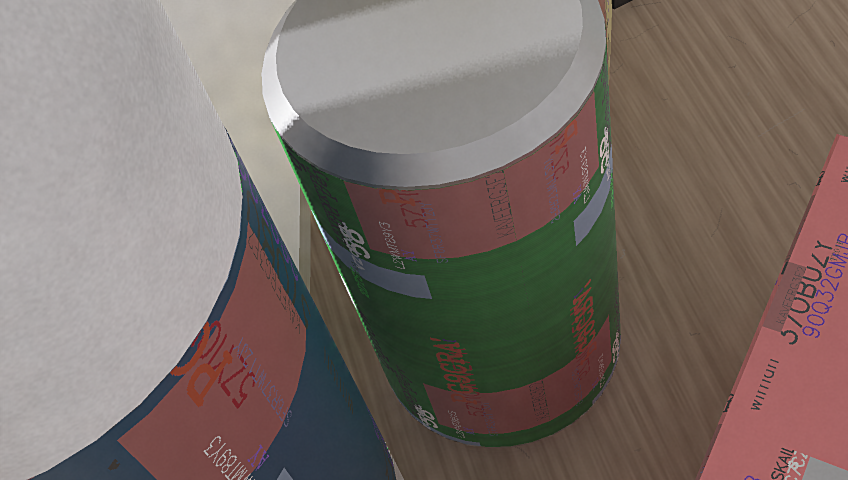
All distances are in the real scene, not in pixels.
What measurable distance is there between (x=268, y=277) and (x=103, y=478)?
3.6 cm

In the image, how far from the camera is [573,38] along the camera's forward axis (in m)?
0.190

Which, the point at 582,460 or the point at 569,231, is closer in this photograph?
the point at 569,231

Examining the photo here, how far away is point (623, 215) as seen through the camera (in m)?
0.313

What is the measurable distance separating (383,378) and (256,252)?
15.3cm

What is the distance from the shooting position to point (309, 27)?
0.204 metres

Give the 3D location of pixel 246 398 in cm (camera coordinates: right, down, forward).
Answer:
(-2.5, 2.3, 15.0)

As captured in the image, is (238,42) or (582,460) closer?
(582,460)

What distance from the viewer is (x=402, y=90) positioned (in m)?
0.190

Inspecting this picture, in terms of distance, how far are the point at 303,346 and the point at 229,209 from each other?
36mm

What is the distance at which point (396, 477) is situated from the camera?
0.239 meters

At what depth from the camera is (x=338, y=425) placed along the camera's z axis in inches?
7.38

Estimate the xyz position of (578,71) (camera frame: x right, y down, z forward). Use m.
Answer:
(0.027, -0.030, 0.187)

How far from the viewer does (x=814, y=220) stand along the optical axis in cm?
21.2

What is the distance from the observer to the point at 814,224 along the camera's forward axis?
0.212 metres

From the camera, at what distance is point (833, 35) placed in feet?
1.108

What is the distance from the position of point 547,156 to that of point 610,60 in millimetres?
172

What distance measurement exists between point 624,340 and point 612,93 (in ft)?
0.295

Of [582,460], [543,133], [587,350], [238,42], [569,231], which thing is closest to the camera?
[543,133]

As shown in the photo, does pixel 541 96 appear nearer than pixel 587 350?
Yes

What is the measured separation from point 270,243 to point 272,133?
187 mm

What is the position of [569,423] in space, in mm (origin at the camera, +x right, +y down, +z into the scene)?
(38, 47, 274)

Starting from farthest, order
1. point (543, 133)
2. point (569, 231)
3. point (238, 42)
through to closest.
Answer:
point (238, 42) > point (569, 231) > point (543, 133)
